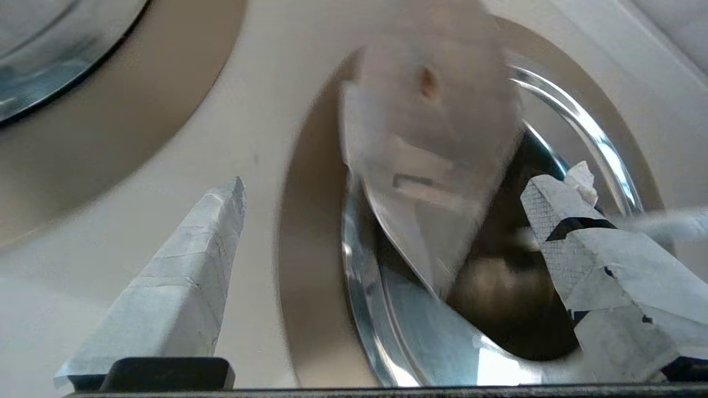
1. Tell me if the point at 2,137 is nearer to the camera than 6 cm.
No
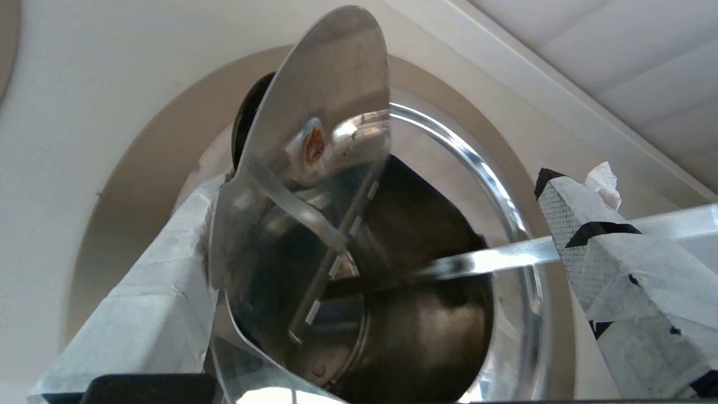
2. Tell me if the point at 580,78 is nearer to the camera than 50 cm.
Yes
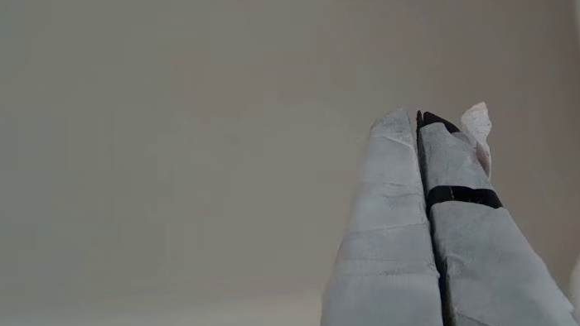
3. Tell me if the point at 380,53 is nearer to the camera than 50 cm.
Yes
